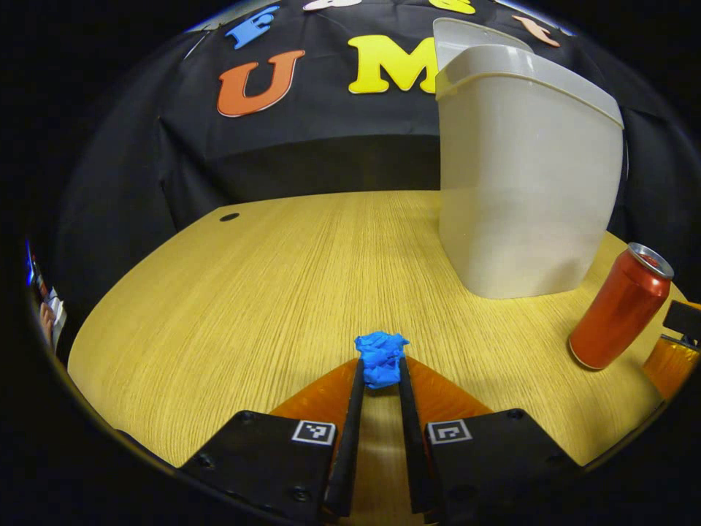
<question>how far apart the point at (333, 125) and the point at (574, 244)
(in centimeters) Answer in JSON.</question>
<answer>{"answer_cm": 57.6}</answer>
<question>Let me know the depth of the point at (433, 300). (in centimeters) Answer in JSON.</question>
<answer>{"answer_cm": 20.5}</answer>
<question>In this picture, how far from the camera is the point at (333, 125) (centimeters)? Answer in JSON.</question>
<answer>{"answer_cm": 49.5}</answer>
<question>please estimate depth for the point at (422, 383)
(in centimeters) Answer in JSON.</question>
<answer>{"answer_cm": 10.3}</answer>
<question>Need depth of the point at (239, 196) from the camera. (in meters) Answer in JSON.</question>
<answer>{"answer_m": 0.620}</answer>
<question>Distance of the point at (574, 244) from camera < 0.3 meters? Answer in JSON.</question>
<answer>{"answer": true}</answer>
